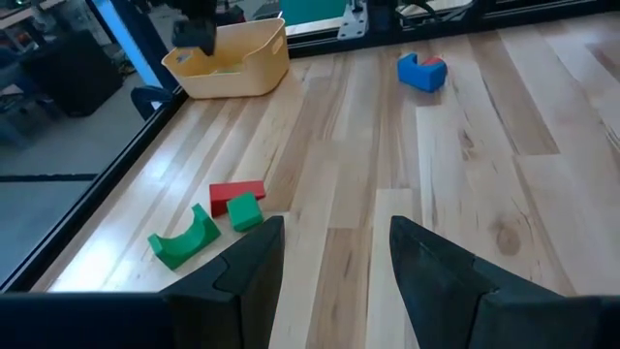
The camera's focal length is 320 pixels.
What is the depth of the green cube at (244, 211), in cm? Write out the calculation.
Actual size ≈ 3.1 cm
Edges: (230, 217), (259, 206)
Apparent size = √((259 - 230)² + (217 - 206)²) = 31 px
Depth = focal length · actual size / apparent size = 320 · 3.1 / 31 = 32.0 cm
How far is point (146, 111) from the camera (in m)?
0.586
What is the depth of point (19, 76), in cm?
267.8
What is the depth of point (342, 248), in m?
0.285
